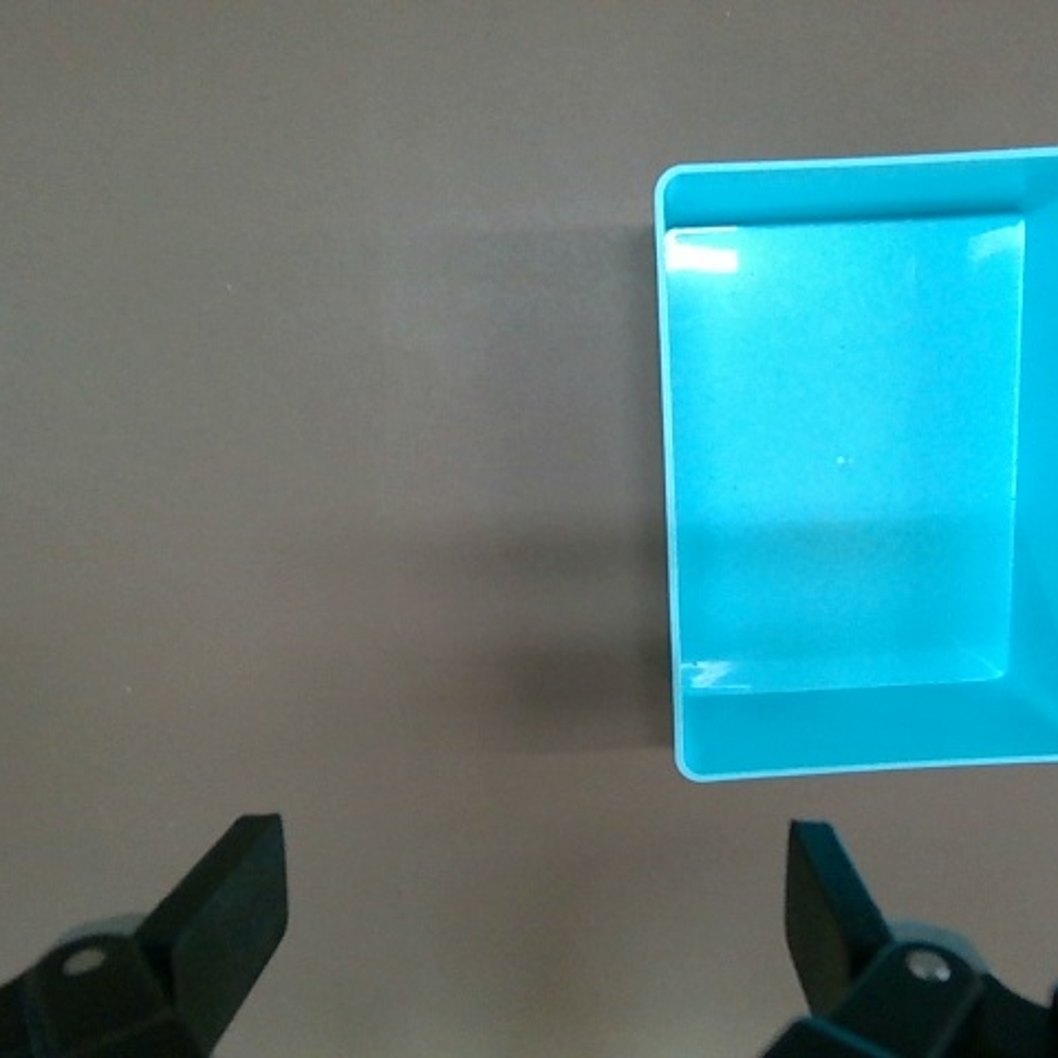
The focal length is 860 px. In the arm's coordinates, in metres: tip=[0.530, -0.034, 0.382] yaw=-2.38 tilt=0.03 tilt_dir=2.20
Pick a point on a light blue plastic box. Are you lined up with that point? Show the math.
Light blue plastic box: pixel (900, 336)
Where the gripper would land: (580, 536)
Error right in the image ≈ 0.199 m
Error up in the image ≈ 0.124 m
Image right, in the arm's axes = (cos(yaw), sin(yaw)) = (cos(-2.38), sin(-2.38)) = (-0.724, -0.690)
Image up, in the arm's axes = (-sin(yaw), cos(yaw)) = (0.690, -0.724)
Move = error right * image right + error up * image up = 0.199 * (-0.724, -0.690) + 0.124 * (0.690, -0.724) = (-0.059, -0.227) m
New position = tip + move = (0.530, -0.034) + (-0.059, -0.227) = (0.471, -0.261) m
Length of the move = sqrt((-0.059)^2 + (-0.227)^2) = 0.235 m
Lined up (within 0.02 m)? 0.235 >= 0.02, so no
